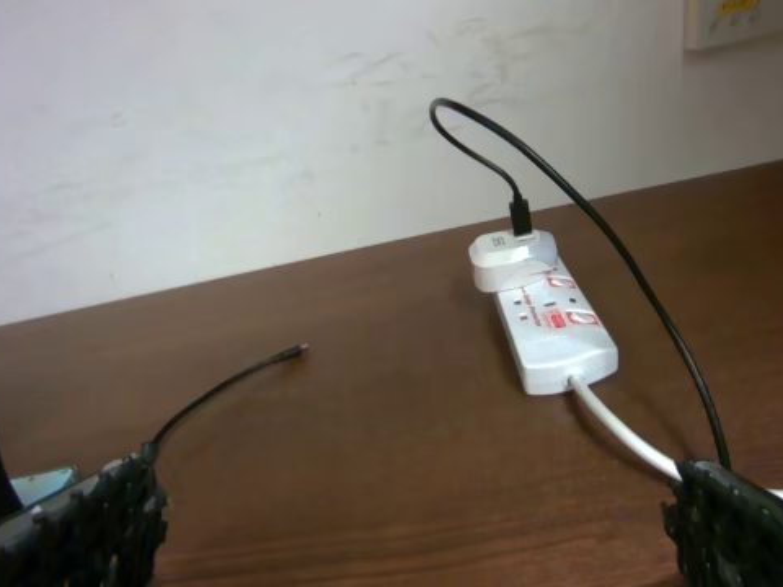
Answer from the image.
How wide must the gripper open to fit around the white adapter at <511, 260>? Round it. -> About 5cm, judging by the image.
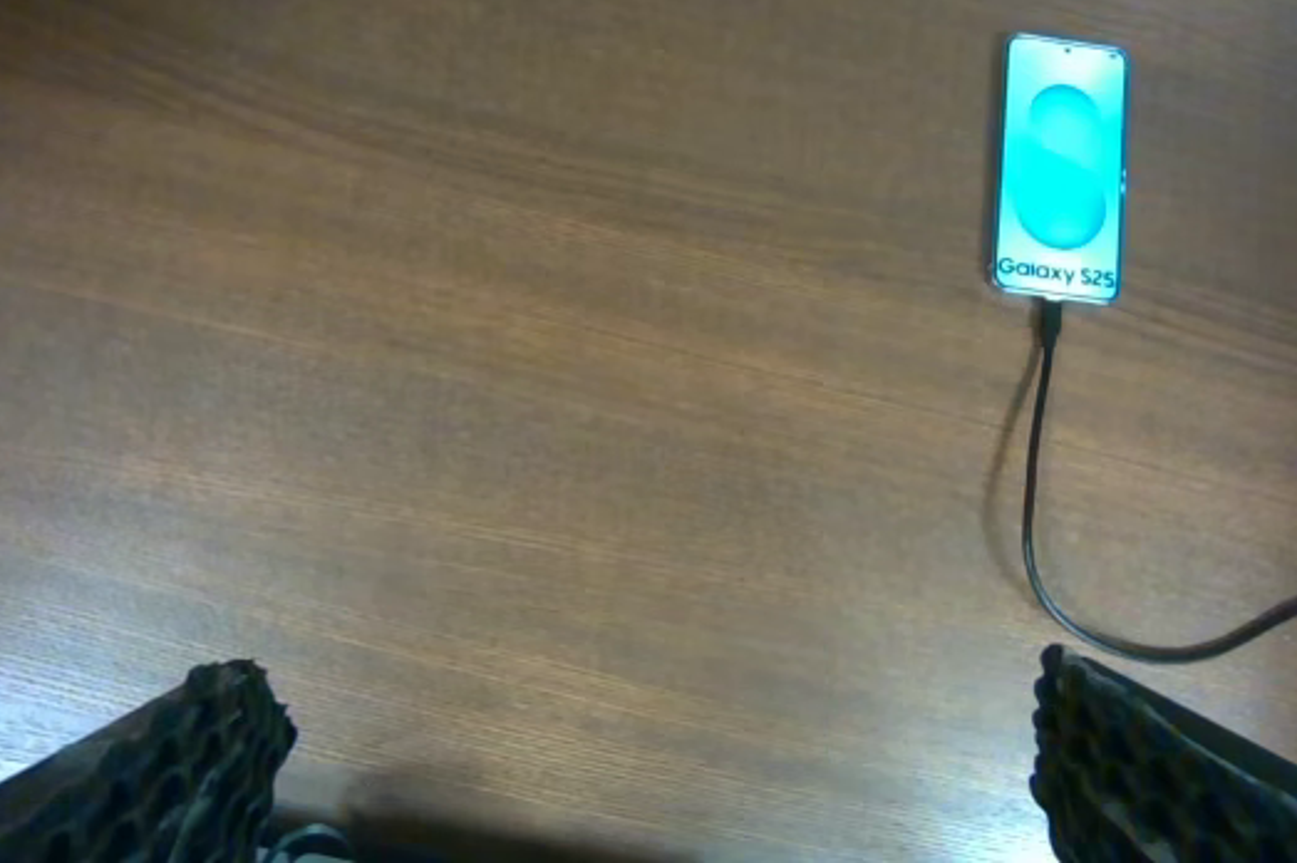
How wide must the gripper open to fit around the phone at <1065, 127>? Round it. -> About 7cm, judging by the image.
